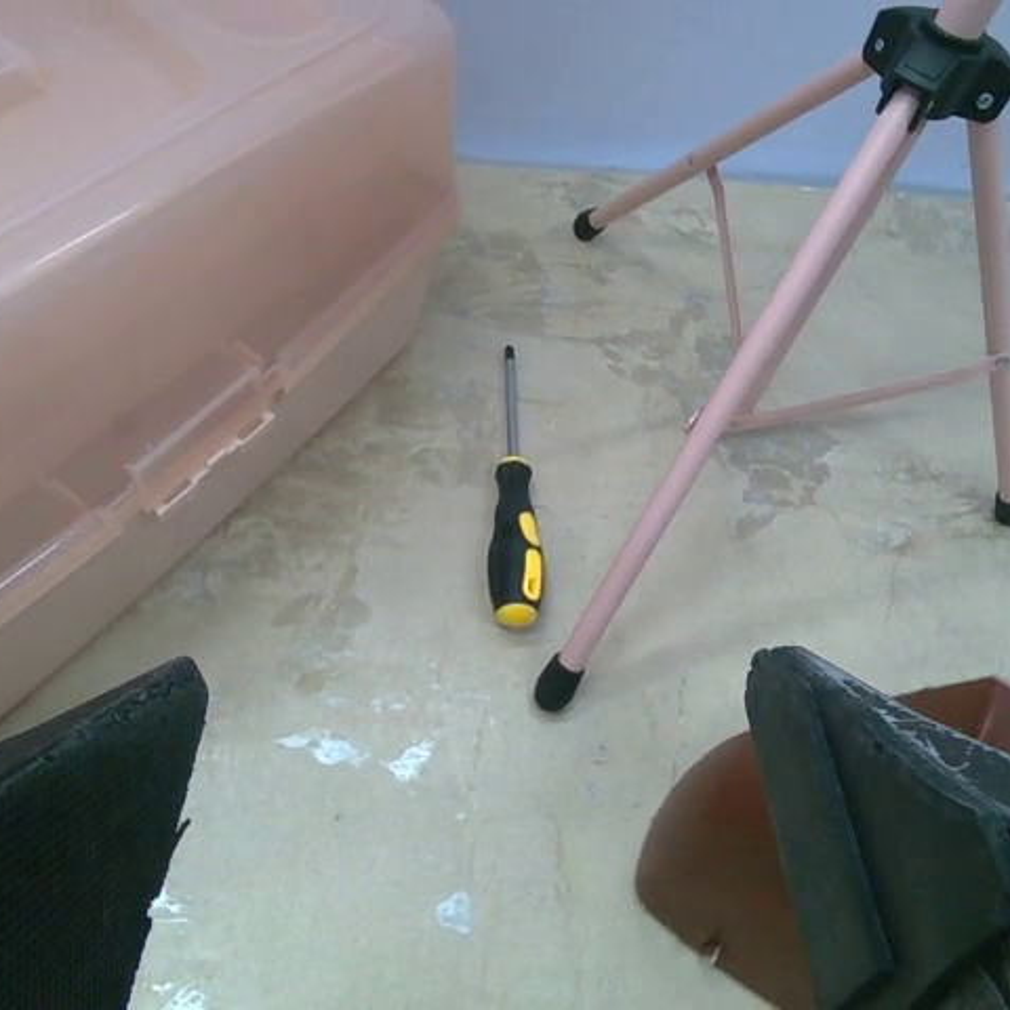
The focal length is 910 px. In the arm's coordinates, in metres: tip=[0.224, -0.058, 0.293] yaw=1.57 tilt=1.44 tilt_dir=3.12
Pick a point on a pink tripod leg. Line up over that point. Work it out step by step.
Pink tripod leg: at (893, 137)
Going straight down, the gripper lands at: (386, 957)
Error right in the image: about 0.155 m
Error up in the image: about 0.254 m
Image right, in the arm's axes = (cos(yaw), sin(yaw)) = (cos(1.57), sin(1.57)) = (0.001, 1.000)
Image up, in the arm's axes = (-sin(yaw), cos(yaw)) = (-1.000, 0.001)
Move = error right * image right + error up * image up = 0.155 * (0.001, 1.000) + 0.254 * (-1.000, 0.001) = (-0.254, 0.155) m
Goal = tip + move = (0.224, -0.058) + (-0.254, 0.155) = (-0.030, 0.097) m
Length of the move = sqrt((-0.254)^2 + 0.155^2) = 0.298 m
Lined up before the move (within 0.02 m)? 0.298 >= 0.02, so no
